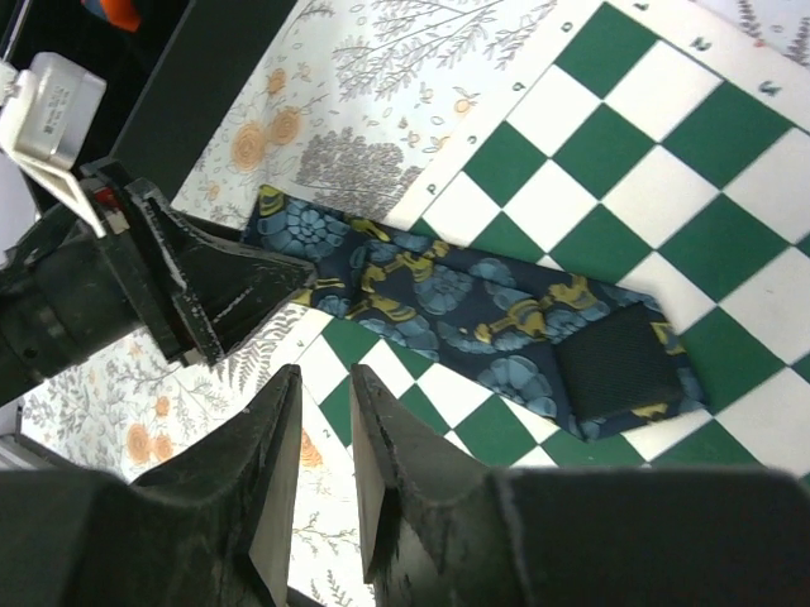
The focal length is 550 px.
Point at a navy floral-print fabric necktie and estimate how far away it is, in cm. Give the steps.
Location: (558, 338)
Endpoints: (318, 279), (703, 393)
Span in the image = sqrt((703 - 318)^2 + (393 - 279)^2) = 402 px
Real span ≈ 20.3 cm
Depth = focal length * real span / span in the image = 550 * 20.3 / 402 = 27.8 cm
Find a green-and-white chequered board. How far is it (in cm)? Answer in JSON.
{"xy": [652, 171], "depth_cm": 26.9}
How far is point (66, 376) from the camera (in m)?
0.62
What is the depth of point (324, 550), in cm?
39.0
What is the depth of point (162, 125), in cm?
43.5
